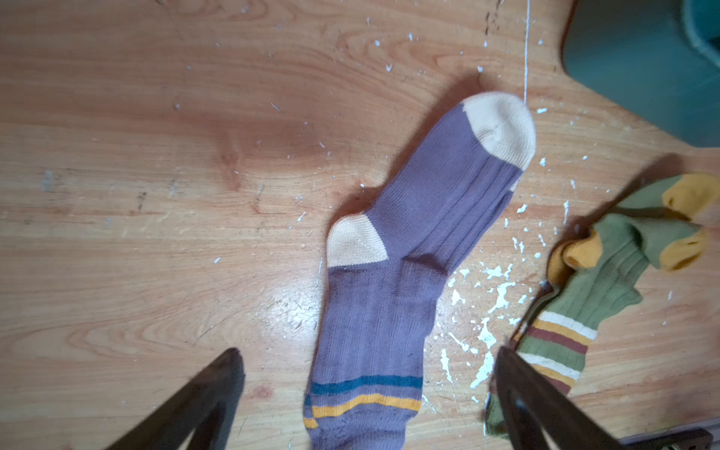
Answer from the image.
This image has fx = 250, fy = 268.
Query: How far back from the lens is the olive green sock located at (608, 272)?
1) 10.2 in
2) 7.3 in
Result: 1
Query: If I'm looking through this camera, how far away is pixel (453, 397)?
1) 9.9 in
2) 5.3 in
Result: 1
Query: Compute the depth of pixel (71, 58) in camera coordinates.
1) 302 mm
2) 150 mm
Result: 2
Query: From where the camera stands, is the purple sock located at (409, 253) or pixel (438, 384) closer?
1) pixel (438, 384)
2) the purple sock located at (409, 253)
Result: 2
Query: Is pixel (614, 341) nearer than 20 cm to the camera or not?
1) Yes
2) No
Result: 2
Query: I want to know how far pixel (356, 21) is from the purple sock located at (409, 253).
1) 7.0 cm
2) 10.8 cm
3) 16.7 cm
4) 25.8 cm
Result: 3
